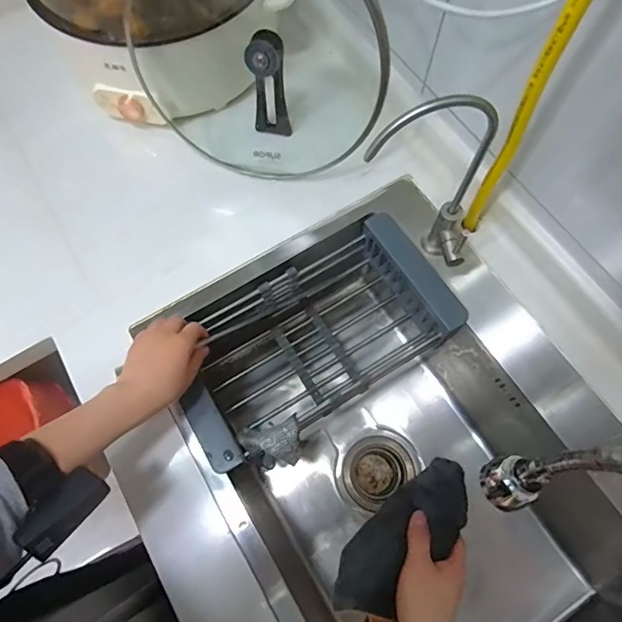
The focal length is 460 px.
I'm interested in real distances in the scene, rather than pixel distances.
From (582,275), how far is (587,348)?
0.09 meters

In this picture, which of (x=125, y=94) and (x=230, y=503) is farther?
(x=125, y=94)

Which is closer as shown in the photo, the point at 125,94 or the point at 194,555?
the point at 194,555

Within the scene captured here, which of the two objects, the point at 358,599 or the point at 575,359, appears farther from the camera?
the point at 575,359

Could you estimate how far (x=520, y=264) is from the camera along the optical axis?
2.041ft

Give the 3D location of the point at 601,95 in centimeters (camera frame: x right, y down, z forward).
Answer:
(27.0, -20.0, 43.8)

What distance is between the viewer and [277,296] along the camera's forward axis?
663mm

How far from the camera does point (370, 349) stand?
30.76 inches

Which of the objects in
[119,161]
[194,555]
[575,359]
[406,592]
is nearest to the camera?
[406,592]

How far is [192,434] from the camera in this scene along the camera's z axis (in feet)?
1.82

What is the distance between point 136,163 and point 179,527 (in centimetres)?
49.7

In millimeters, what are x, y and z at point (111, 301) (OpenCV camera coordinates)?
(-268, -12, 614)

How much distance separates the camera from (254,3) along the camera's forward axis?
1.995 ft

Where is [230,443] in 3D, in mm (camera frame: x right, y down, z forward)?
(-96, 157, 548)

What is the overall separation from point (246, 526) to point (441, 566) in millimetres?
221

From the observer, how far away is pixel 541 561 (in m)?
0.67

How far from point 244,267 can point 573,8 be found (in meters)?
0.43

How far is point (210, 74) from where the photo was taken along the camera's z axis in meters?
0.64

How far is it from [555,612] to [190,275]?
0.69 meters

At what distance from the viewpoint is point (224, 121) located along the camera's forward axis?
2.345 feet

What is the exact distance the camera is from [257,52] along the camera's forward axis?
0.56m

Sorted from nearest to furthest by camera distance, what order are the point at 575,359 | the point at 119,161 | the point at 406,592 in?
the point at 406,592
the point at 575,359
the point at 119,161

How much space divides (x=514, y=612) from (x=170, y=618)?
18.36 inches
